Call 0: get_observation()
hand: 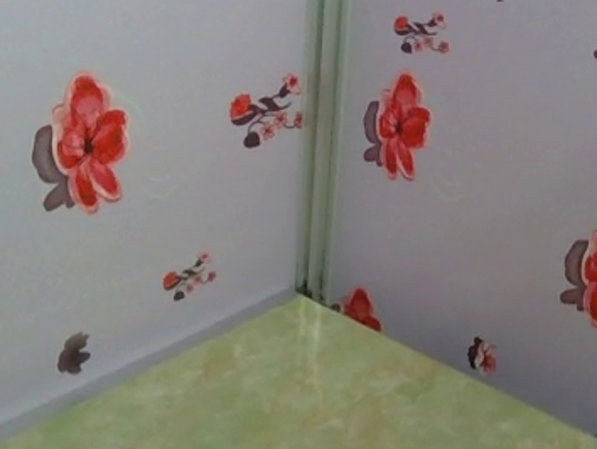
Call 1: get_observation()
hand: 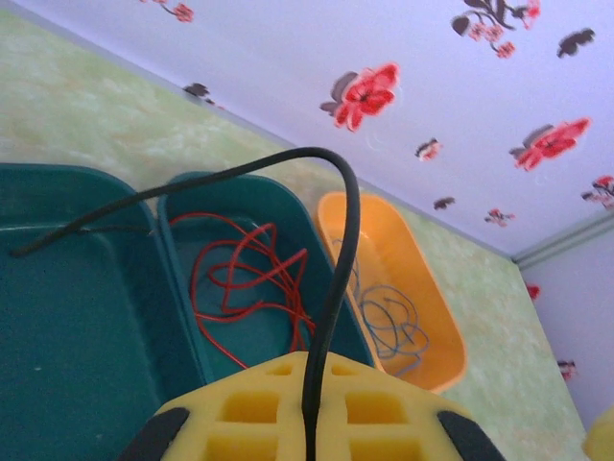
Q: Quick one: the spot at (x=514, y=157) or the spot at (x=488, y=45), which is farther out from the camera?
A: That would be the spot at (x=514, y=157).
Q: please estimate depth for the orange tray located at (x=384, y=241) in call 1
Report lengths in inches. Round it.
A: It's about 21 in away.
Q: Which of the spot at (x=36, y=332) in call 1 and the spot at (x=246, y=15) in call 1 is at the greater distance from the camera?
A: The spot at (x=246, y=15) in call 1, I'd say.
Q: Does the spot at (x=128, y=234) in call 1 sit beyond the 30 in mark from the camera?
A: no
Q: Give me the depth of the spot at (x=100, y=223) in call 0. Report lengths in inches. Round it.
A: Somewhere near 25 in.
